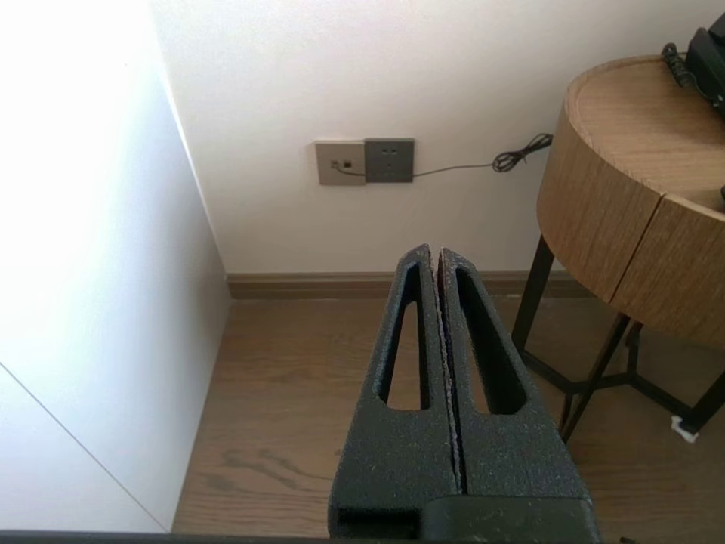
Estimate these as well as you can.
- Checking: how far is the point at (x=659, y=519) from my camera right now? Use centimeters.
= 79.2
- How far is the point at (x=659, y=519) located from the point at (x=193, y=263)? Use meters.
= 0.945
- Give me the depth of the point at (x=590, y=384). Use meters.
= 0.764
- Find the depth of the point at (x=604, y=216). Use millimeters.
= 508
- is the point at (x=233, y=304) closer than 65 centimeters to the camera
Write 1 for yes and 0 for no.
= 0
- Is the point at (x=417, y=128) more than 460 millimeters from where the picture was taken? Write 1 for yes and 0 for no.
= 1
